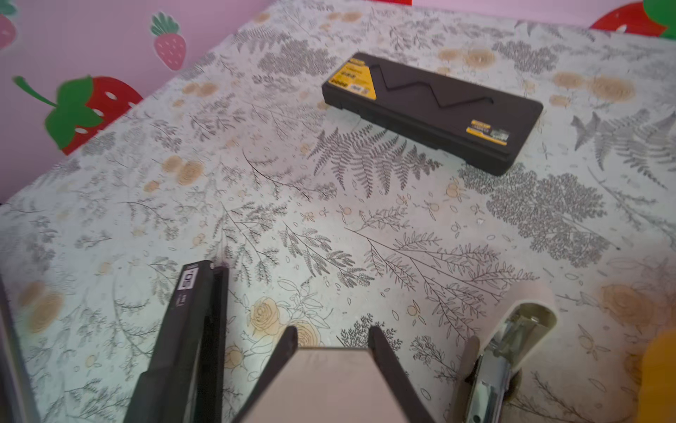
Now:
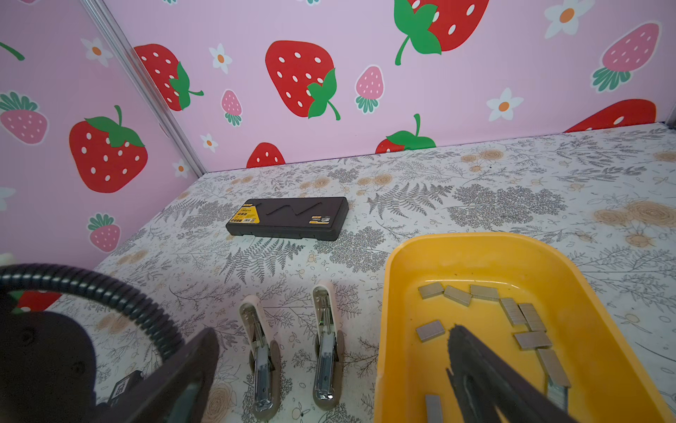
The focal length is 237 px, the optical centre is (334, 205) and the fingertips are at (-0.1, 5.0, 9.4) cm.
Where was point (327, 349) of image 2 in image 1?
[491, 379]
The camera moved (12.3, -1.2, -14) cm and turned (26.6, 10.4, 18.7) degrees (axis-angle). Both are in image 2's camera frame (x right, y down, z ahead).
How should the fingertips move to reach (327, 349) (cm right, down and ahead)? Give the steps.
In image 1: (491, 379)
Lens distortion: small
With the camera's turn undone = (491, 379) rotated by (-26.6, -10.4, -18.7) degrees = (582, 496)
Parallax in x = 582 − 327 = 255 px
Pixels from centre = 582 − 334 = 248 px
Depth = (focal length × move right − pixels from centre × move ahead) ÷ parallax = (237 × 12.3 − 248 × (-14)) ÷ 255 = (2915.1 − (-3472)) ÷ 255 = 6387.1 ÷ 255 = 25.0 cm
Right of the camera ≈ -0.7 cm
Down from the camera ≈ 14.1 cm
From the fingertips = (right, down, depth) − fingertips = (-0.7, 14.1, 25.0) − (-0.1, 5.0, 9.4) = (-0.6, 9.1, 15.6) cm
Between the fingers? no
